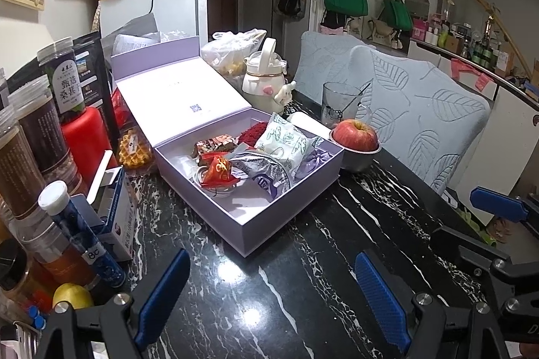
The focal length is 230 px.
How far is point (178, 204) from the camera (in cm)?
33.3
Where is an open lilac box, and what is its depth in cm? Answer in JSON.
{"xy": [283, 207], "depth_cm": 28.6}
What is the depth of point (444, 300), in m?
0.214
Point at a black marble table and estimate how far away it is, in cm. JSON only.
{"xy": [271, 328], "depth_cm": 20.7}
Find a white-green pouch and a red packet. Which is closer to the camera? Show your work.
White-green pouch: at (286, 143), depth ≈ 35.7 cm
Red packet: at (218, 168), depth ≈ 29.9 cm
Comparison: 29.9 < 35.7
Closer to the camera: red packet
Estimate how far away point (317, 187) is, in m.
0.339
